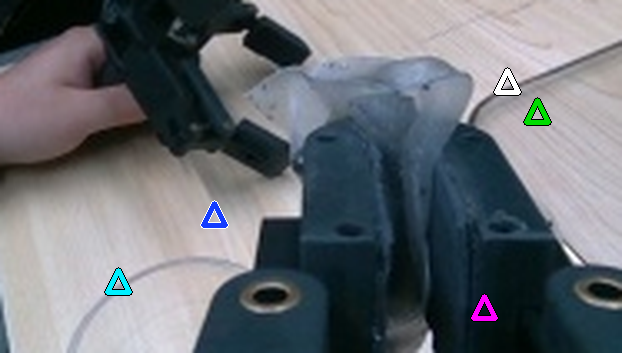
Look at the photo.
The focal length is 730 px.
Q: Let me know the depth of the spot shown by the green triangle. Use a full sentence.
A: The spot shown by the green triangle sits 16in from the camera.
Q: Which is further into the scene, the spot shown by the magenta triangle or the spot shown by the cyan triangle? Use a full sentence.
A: In this photo, of the spot shown by the magenta triangle and the spot shown by the cyan triangle, the more distant one is the spot shown by the cyan triangle.
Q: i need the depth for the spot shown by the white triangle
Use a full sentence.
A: Relative to the camera, the spot shown by the white triangle sits at a depth of 17in.
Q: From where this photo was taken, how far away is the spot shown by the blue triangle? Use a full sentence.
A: From the viewpoint of this photo, the spot shown by the blue triangle is 16in away.
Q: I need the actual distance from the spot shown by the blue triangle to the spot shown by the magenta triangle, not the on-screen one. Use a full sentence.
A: A straight line from the spot shown by the blue triangle to the spot shown by the magenta triangle would be 13in long.
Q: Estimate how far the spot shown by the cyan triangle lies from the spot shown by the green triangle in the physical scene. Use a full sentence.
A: The spot shown by the green triangle and the spot shown by the cyan triangle sit about 10in from each other.
